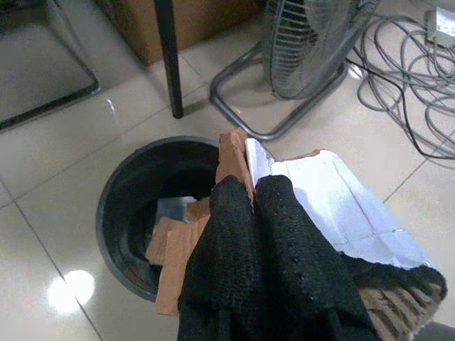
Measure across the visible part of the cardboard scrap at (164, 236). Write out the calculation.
Real size ~ 9.5 cm
Edge pixels: (149, 260), (175, 220)
Apparent size = sqrt((175 - 149)**2 + (260 - 220)**2) = 48 px
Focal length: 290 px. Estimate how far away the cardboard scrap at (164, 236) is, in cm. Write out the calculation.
Depth = focal length * real size / apparent size = 290 * 9.5 / 48 = 57.4 cm
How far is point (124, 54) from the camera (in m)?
0.82
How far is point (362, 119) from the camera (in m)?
0.85
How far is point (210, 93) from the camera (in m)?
0.80
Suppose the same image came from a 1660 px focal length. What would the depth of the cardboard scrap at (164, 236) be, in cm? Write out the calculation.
Depth = focal length * real size / apparent size = 1660 * 9.5 / 48 = 328.5 cm
